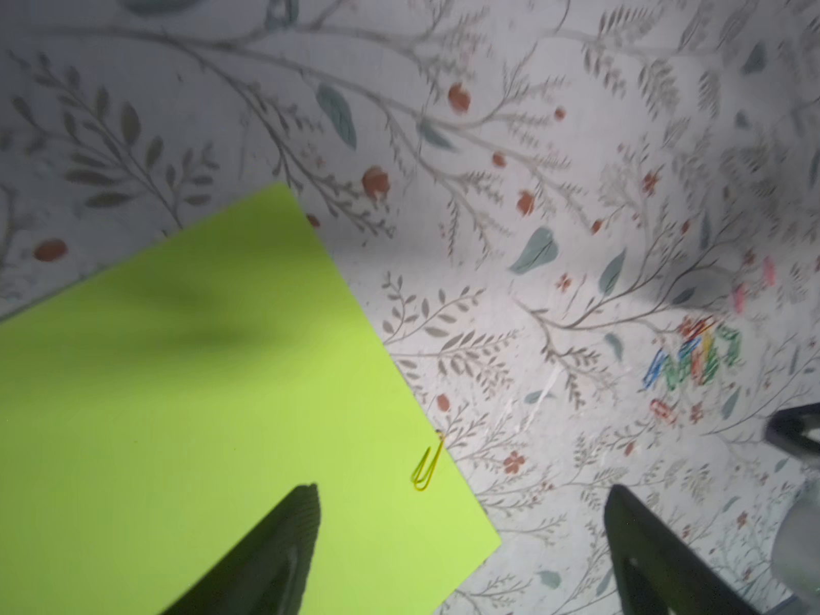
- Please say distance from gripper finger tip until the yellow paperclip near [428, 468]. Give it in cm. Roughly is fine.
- roughly 9 centimetres
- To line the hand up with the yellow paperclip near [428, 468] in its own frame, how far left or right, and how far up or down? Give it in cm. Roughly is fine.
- 1 centimetre left / 6 centimetres down
